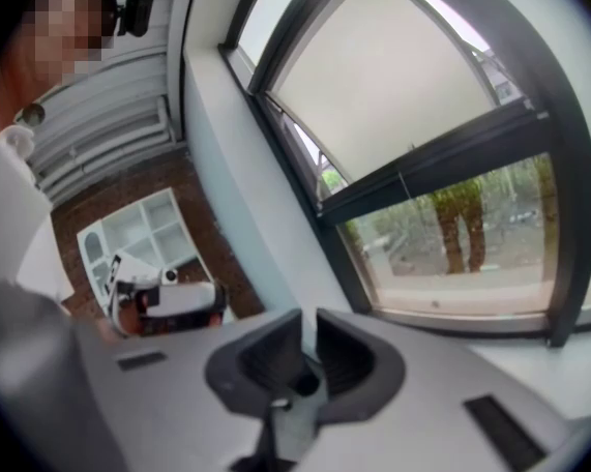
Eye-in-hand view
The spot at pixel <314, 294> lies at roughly 70.0 cm from the camera.
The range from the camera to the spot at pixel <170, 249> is 125.4 cm.
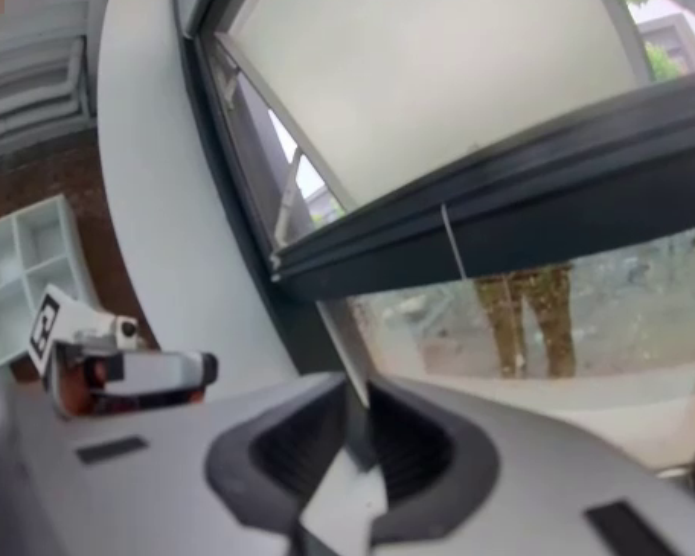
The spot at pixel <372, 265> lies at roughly 32.9 cm from the camera.
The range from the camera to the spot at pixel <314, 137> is 60.1 cm.
